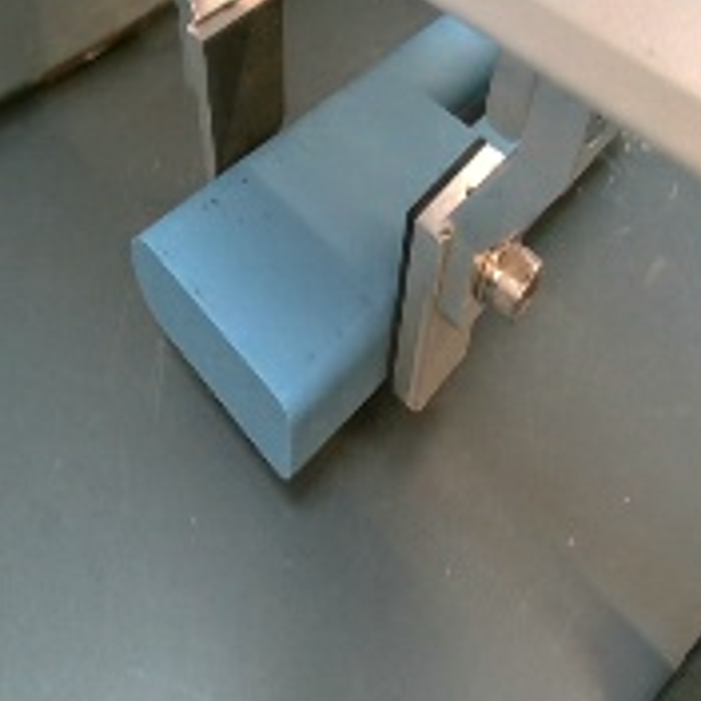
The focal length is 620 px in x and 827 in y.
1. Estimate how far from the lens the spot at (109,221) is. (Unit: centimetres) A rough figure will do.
Approximately 17 centimetres.
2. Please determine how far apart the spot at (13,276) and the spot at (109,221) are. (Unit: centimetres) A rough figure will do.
Approximately 3 centimetres.
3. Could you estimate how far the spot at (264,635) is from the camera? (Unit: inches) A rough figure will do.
Approximately 5 inches.
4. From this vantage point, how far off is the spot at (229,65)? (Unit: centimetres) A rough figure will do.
Approximately 14 centimetres.
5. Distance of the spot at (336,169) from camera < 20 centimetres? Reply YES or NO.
YES.
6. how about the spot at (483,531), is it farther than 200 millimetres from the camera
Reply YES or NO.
NO.
